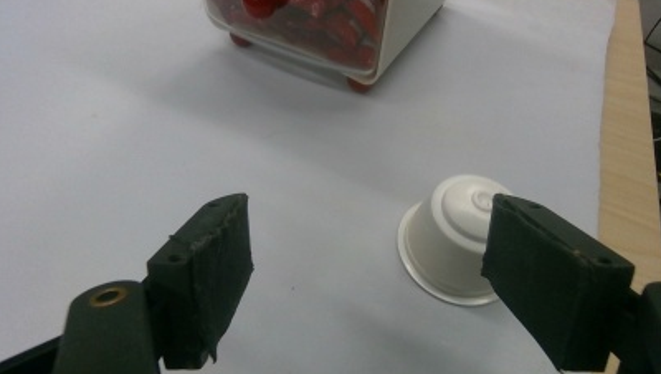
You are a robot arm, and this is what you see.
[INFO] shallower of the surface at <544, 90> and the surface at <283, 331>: the surface at <283, 331>
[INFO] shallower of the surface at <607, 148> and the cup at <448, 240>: the cup at <448, 240>
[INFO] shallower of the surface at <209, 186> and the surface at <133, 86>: the surface at <209, 186>
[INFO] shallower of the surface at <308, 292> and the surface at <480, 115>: the surface at <308, 292>
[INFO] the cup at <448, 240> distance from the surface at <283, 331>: 7.1 centimetres
